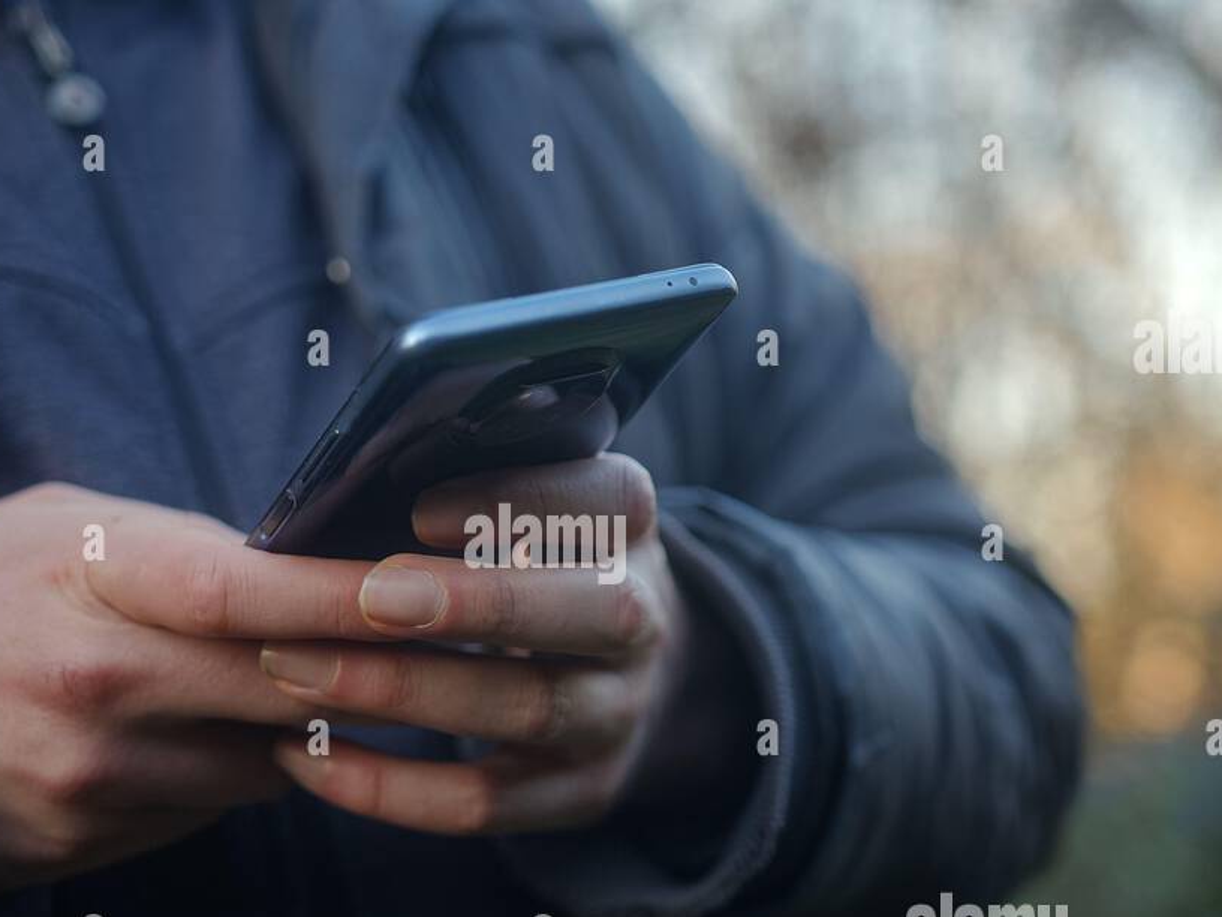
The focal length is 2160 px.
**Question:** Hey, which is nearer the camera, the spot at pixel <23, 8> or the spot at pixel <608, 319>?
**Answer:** The spot at pixel <608, 319>.

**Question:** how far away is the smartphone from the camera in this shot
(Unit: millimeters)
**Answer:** 456 mm.

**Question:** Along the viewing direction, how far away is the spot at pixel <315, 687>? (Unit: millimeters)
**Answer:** 489 mm.

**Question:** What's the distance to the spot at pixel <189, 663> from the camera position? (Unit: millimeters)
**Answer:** 496 mm.

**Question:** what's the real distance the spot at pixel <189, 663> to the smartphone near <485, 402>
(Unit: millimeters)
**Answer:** 97 mm.

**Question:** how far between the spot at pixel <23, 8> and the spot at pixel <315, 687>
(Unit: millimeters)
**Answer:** 289 mm.

